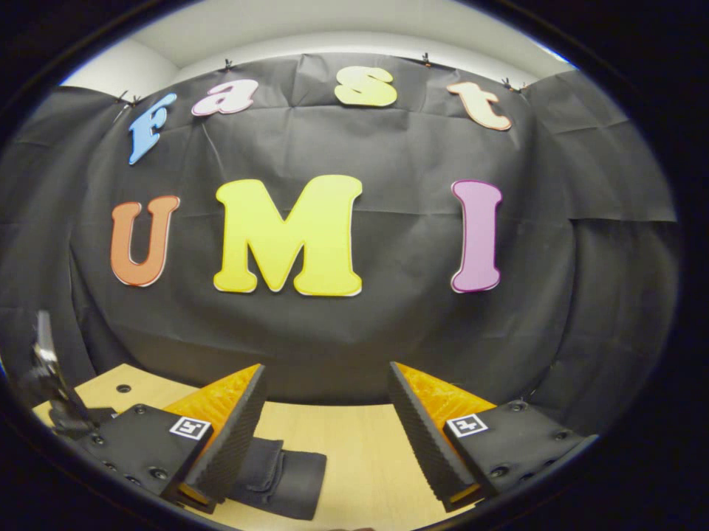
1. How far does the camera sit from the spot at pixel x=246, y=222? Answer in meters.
Maybe 0.543 meters.
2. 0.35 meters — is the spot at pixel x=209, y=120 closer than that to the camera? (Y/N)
N.
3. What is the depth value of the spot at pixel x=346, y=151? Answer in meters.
Somewhere near 0.564 meters.
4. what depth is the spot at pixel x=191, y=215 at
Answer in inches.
Its depth is about 21.3 inches.
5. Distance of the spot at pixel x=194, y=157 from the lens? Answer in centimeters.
Looks like 54.1 centimeters.
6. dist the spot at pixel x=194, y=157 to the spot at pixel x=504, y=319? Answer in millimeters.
That's roughly 1102 millimeters.
